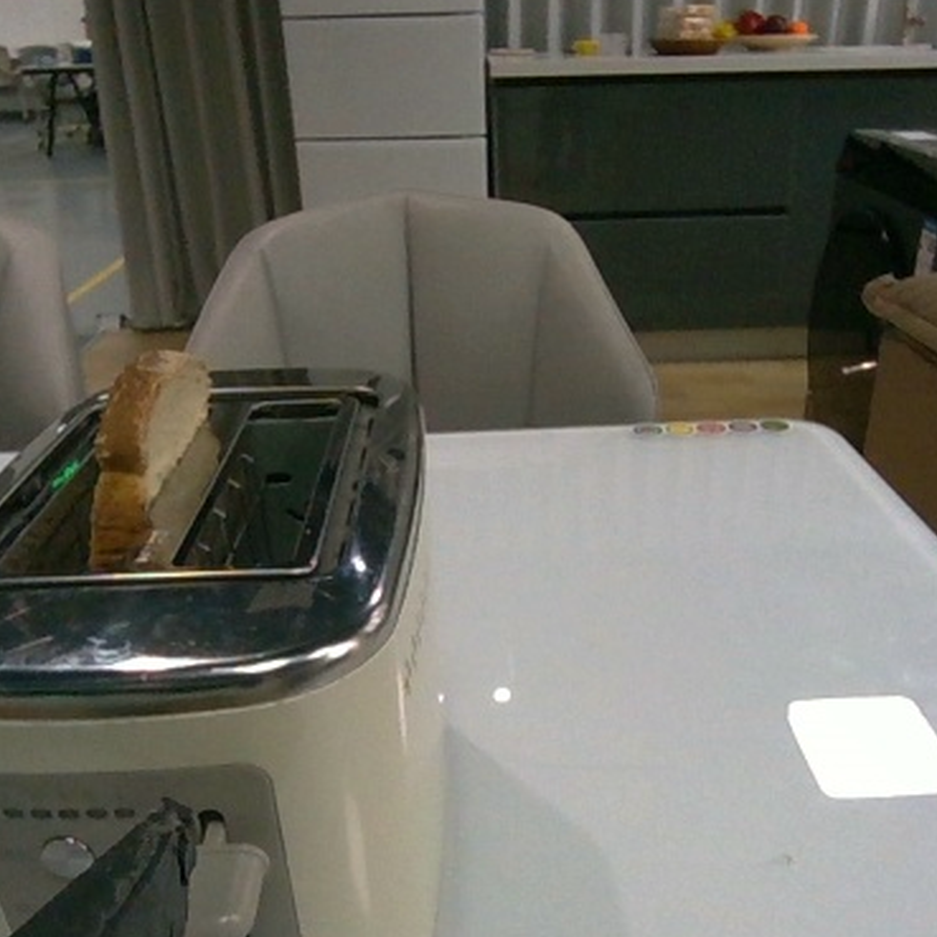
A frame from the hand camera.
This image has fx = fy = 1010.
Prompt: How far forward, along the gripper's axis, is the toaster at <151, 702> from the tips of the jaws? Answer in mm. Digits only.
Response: 126

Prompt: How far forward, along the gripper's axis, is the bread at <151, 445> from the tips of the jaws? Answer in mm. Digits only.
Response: 231

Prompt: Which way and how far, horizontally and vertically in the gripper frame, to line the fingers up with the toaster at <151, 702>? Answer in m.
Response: left 0.091, down 0.080

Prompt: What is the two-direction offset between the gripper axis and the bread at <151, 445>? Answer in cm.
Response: left 11.6, down 5.4

